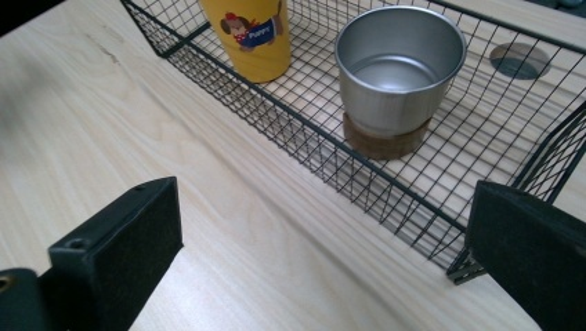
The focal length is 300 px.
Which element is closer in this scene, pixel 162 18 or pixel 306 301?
pixel 306 301

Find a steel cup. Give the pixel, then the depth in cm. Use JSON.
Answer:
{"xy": [397, 73], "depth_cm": 22.4}

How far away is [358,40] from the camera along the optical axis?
215 mm

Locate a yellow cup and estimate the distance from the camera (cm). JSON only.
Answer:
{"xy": [250, 35], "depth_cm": 25.0}

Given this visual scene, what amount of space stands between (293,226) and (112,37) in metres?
0.35

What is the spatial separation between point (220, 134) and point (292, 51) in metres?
0.12

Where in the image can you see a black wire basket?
[387, 186]

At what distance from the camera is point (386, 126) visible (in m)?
0.20

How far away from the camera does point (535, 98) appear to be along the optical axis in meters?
0.25

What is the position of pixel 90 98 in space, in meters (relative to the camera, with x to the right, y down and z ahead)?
(-0.228, -0.076, 0.337)

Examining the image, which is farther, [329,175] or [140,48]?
[140,48]

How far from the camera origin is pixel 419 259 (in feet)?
0.67

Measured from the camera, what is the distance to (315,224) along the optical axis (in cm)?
22.7

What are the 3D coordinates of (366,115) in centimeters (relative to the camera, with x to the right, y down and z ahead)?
(4.9, -3.3, 19.7)

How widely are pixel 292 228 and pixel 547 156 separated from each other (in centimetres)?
19.7

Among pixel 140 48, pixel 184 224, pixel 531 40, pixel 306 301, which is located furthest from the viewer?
pixel 140 48

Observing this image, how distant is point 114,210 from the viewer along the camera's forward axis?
0.07 metres

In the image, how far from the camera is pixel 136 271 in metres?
0.07

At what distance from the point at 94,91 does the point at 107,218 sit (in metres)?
0.35

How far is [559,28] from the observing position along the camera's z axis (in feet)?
0.94
